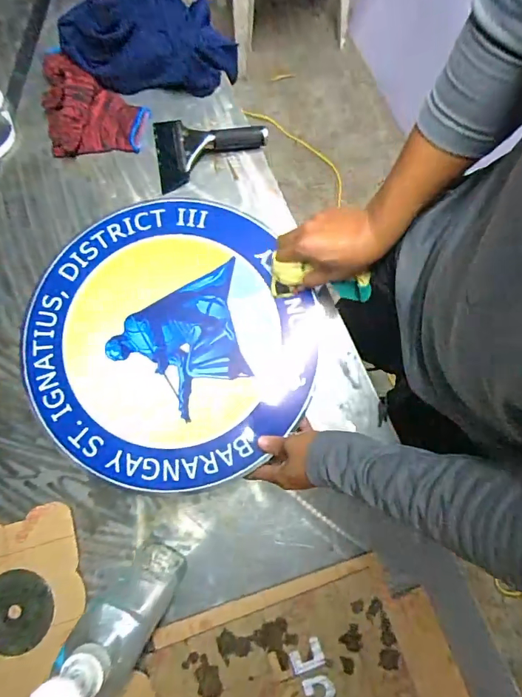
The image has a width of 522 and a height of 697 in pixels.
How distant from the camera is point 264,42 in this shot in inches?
63.03

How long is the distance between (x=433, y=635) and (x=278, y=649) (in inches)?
7.93

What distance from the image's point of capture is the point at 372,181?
60.79 inches

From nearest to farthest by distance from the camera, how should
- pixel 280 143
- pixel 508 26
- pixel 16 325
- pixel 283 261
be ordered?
pixel 508 26
pixel 283 261
pixel 16 325
pixel 280 143

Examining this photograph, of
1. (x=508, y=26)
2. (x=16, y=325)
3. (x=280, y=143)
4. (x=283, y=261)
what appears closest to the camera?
(x=508, y=26)

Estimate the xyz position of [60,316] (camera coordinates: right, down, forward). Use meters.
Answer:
(-0.270, -0.043, 0.583)

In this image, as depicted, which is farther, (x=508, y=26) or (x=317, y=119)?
(x=317, y=119)

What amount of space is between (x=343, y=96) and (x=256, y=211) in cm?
120.5

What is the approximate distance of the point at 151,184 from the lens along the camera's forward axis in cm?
68.4

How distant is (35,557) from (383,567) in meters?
0.457

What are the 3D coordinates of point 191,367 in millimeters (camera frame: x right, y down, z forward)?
(-90, 25, 563)

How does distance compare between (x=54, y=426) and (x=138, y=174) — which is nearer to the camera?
(x=54, y=426)

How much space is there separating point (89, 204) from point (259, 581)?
60.9cm

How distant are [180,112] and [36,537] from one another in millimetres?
675

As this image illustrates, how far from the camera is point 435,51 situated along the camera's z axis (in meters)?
1.541

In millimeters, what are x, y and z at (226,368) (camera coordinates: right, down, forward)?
(-45, 26, 565)

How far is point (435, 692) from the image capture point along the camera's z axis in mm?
552

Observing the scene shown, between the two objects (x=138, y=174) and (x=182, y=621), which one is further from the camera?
(x=138, y=174)

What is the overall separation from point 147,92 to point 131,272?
32.6cm

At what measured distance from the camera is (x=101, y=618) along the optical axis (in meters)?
0.375

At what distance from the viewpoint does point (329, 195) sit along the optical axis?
1.521 meters

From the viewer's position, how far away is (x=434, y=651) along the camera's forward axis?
55.5cm

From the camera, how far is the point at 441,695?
55.3 cm
